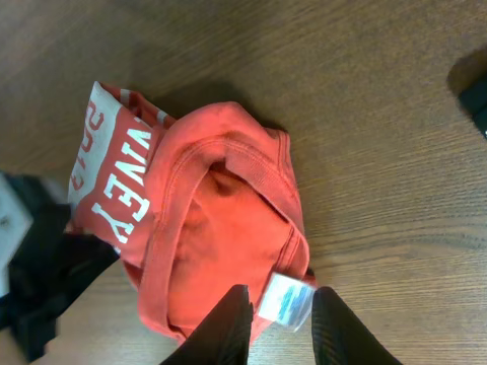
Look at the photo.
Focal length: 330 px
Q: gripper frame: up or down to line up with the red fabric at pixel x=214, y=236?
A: down
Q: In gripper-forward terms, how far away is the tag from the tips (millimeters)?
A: 108 millimeters
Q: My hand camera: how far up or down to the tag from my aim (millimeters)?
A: 108 millimeters down
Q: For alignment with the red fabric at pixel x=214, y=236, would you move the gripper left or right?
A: left
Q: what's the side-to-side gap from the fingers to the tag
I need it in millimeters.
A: 4 millimeters to the right
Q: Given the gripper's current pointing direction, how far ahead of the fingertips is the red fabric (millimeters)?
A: 117 millimeters
